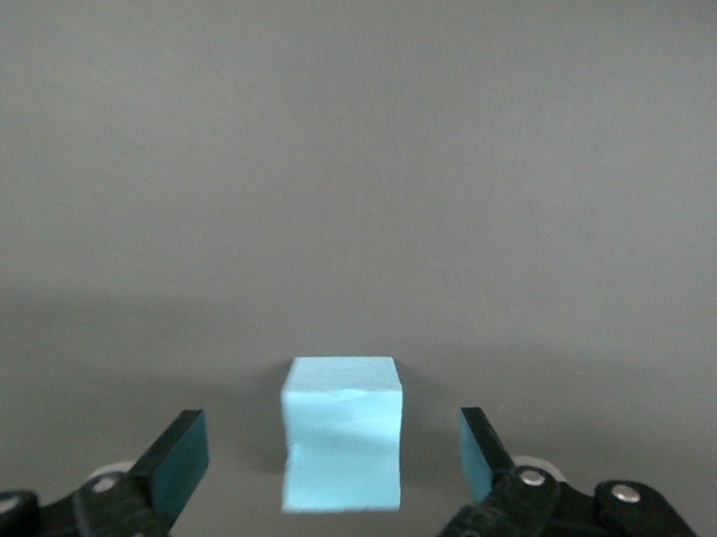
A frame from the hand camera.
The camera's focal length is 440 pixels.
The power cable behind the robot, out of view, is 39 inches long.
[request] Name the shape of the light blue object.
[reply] Roughly a cube.
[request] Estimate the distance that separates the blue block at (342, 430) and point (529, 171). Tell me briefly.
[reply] Somewhere around 18.8 cm.
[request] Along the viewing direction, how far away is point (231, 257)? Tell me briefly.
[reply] Estimated at 26.6 cm.
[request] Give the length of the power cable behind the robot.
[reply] The power cable is 39 inches long.
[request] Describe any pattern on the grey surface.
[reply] Plain, with soft shadows.
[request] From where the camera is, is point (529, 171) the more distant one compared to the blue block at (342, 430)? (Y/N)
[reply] Y
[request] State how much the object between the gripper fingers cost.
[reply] Can't tell from the photo.
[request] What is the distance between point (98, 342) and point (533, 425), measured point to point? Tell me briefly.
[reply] 28.5 cm or so.
